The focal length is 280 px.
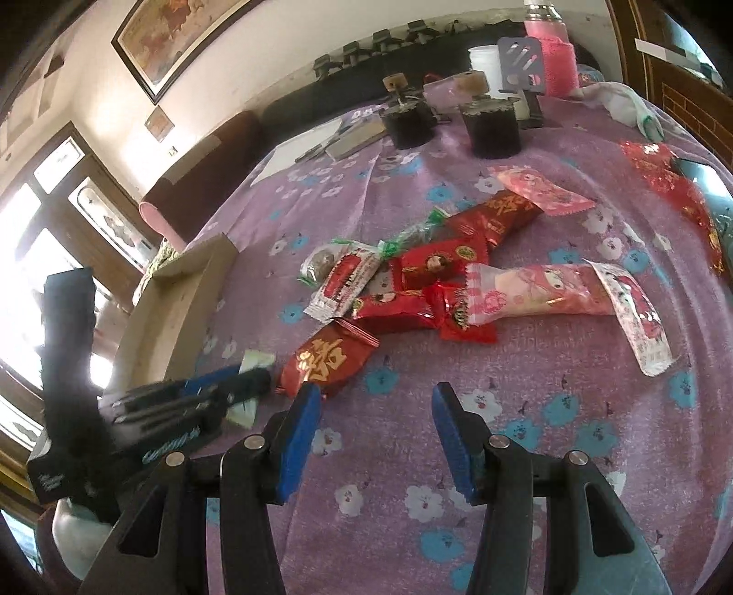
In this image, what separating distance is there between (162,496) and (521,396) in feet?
0.497

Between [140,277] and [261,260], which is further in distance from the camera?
[140,277]

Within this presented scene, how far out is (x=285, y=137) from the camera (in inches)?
54.22

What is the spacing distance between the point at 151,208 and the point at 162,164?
1623mm

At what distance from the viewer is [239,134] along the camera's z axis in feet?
4.410

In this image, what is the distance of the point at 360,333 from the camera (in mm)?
171

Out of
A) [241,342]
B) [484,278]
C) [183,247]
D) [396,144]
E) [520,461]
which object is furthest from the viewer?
[183,247]

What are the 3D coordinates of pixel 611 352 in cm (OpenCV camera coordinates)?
(12.8, 2.0, 11.1)

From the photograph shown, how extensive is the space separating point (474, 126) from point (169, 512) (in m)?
0.333

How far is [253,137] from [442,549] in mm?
1992

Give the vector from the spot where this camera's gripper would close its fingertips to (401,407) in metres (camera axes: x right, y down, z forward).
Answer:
(0.014, 0.014, 0.021)

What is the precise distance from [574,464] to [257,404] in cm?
19.7

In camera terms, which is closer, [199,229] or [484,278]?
[484,278]

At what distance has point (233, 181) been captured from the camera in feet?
4.474

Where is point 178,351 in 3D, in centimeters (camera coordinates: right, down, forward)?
(-18.9, 3.5, 22.5)

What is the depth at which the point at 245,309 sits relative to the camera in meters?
0.263

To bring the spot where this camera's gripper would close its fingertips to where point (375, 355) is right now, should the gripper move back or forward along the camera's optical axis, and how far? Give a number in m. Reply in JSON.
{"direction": "forward", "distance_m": 0.046}

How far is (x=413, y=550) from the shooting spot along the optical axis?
101 mm

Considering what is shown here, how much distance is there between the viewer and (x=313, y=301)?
0.224 meters

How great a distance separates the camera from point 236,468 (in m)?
0.060

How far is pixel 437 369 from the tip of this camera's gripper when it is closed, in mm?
43

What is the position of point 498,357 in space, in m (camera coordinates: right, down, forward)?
(0.067, 0.023, 0.141)

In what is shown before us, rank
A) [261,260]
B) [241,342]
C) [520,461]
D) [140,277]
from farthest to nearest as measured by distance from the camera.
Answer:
[140,277] → [261,260] → [241,342] → [520,461]

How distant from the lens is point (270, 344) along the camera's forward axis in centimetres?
22.0

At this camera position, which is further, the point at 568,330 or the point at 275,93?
the point at 275,93

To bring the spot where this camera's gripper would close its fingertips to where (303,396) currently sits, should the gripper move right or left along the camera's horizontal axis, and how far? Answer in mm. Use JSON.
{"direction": "left", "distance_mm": 27}

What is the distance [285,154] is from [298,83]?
130.4cm
